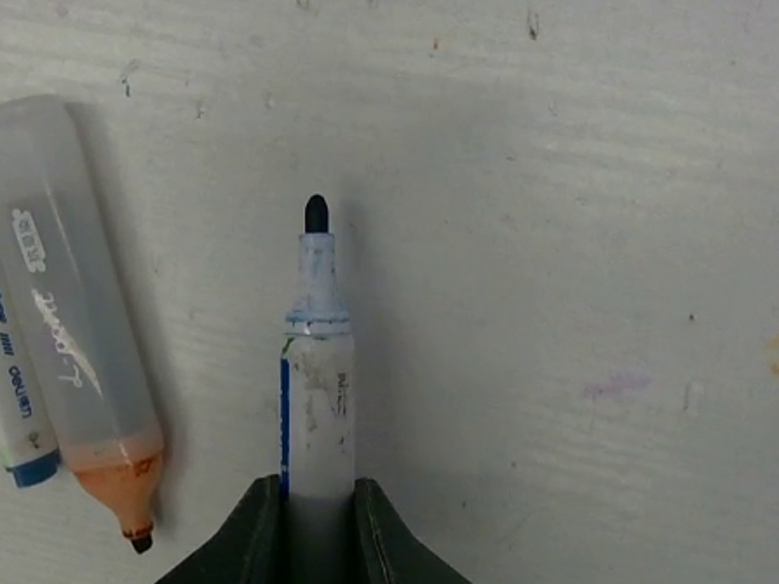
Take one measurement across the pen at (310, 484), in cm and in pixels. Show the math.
Real size: about 1.3 cm
Endpoints: (281, 484), (352, 484)
Size in pixels = 352 - 281 = 71 px
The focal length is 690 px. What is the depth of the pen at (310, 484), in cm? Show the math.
Depth = focal length * real size / size in pixels = 690 * 1.3 / 71 = 12.6 cm
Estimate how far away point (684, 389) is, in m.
0.14
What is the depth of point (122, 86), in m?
0.14
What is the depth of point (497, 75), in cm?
13.0
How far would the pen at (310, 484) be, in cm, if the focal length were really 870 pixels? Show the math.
Depth = focal length * real size / size in pixels = 870 * 1.3 / 71 = 15.9 cm
